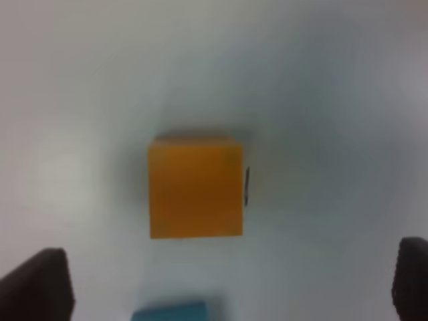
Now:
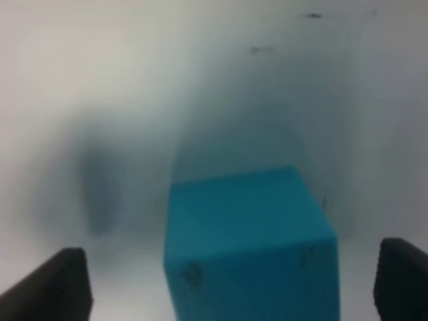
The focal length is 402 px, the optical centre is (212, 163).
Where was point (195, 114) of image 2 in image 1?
[148, 273]
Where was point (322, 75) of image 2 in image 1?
[217, 253]
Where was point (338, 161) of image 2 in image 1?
[229, 300]
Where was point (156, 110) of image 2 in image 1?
[127, 271]
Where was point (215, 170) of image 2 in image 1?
[159, 305]
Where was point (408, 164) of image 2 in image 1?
[269, 302]
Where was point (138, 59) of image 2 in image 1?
[119, 244]
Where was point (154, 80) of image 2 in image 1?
[126, 255]
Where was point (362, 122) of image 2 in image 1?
[241, 278]
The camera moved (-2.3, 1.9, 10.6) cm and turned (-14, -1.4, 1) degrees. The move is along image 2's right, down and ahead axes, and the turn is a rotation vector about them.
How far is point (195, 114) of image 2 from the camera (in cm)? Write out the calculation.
In image 1: (148, 273)
Lens distortion: small
Without the rotation = (148, 273) rotated by (14, 1.4, -1) degrees = (161, 173)
Shift in y = 173 − 114 = 59 px
Pixels from centre = 173 − 163 = 10 px
Depth = (focal length × move down − pixels from centre × move ahead) ÷ shift = (402 × 1.9 − 10 × 10.6) ÷ 59 = (763.8 − 106) ÷ 59 = 657.8 ÷ 59 = 11.1 cm
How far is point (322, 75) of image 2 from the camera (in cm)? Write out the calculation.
In image 1: (217, 253)
Lens distortion: small
Without the rotation = (217, 253) rotated by (14, 1.4, -1) degrees = (227, 153)
Shift in x = 227 − 322 = -95 px
Pixels from centre = 227 − 212 = 15 px
Depth = (focal length × move right − pixels from centre × move ahead) ÷ shift = (402 × (-2.3) − 15 × 10.6) ÷ (-95) = (-924.6 − 159) ÷ (-95) = -1083.6 ÷ (-95) = 11.4 cm
